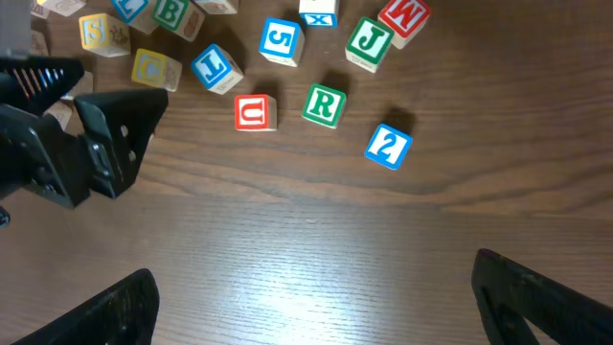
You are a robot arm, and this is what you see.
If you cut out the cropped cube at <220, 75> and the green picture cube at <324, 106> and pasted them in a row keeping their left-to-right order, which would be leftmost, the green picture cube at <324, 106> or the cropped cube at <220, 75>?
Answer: The cropped cube
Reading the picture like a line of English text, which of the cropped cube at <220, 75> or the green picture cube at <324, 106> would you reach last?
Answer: The green picture cube
